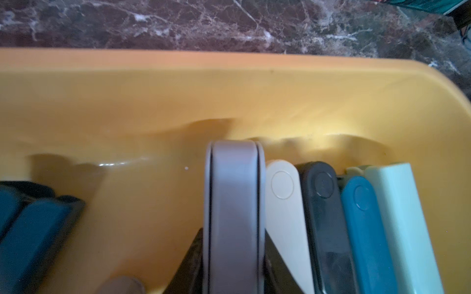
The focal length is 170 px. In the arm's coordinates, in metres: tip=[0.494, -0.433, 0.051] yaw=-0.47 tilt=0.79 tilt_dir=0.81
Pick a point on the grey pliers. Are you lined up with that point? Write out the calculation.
Grey pliers: pixel (234, 203)
Going straight down, the gripper lands at: (231, 235)
Offset right in the image ≈ -0.008 m
Offset up in the image ≈ 0.017 m
Image right, in the arm's axes = (cos(yaw), sin(yaw)) = (cos(-0.47), sin(-0.47)) = (0.892, -0.453)
Image up, in the arm's axes = (-sin(yaw), cos(yaw)) = (0.453, 0.892)
Move = offset right × image right + offset up × image up = -0.008 × (0.892, -0.453) + 0.017 × (0.453, 0.892) = (0.001, 0.019) m
Goal = tip + move = (0.494, -0.433) + (0.001, 0.019) = (0.495, -0.414) m
Distance to move = √(0.001² + 0.019²) = 0.019 m
Lined up (within 0.02 m)? 0.019 < 0.02, so yes
